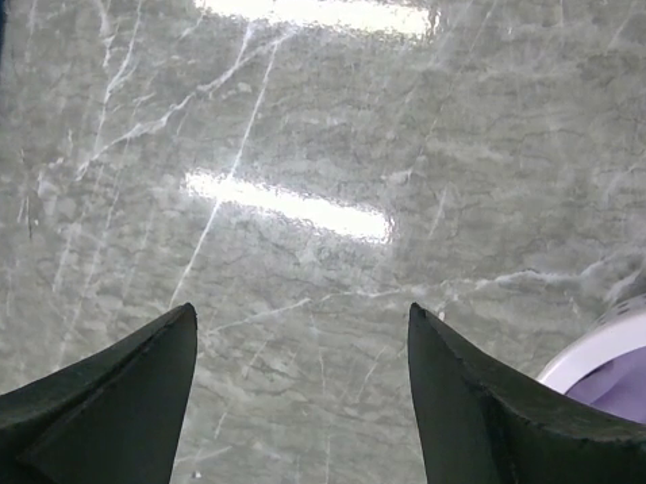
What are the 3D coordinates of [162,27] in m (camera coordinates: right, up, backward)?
(-0.098, 0.131, -0.325)

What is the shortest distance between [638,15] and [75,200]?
372 millimetres

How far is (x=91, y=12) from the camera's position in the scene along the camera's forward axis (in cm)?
34.3

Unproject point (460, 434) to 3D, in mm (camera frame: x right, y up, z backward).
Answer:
(24, -33, -91)

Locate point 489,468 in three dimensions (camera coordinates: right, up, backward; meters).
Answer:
(0.024, -0.032, -0.075)

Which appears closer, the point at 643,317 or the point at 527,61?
the point at 643,317

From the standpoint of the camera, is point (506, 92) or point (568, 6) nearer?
point (568, 6)

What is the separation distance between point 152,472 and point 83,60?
12.86 inches

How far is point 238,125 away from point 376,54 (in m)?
0.095

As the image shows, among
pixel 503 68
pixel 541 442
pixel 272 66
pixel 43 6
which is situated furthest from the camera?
pixel 43 6

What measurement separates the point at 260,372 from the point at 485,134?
0.722 ft

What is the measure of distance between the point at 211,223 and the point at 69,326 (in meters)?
0.192

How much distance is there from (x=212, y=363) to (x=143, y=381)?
296 mm

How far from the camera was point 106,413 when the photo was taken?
87 mm

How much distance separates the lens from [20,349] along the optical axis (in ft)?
1.608

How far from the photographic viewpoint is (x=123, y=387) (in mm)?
94

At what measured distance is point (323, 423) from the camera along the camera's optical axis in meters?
0.363

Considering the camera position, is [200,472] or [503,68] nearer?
[503,68]

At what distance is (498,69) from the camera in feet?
0.834

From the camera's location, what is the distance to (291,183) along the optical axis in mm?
319

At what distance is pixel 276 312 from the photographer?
0.352 metres

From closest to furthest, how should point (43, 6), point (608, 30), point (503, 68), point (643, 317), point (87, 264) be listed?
point (643, 317), point (608, 30), point (503, 68), point (43, 6), point (87, 264)

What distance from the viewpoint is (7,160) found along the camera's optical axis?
0.420 metres
